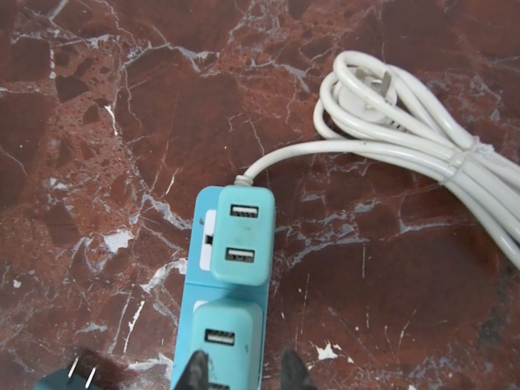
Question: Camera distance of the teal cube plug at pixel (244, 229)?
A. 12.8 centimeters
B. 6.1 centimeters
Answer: A.

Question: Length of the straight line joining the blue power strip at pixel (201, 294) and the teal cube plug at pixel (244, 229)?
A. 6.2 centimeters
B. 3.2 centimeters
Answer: A.

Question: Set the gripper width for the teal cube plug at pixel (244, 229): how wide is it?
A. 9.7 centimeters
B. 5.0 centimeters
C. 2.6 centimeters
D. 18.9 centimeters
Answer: C.

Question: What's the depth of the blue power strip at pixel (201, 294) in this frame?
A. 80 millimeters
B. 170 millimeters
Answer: B.

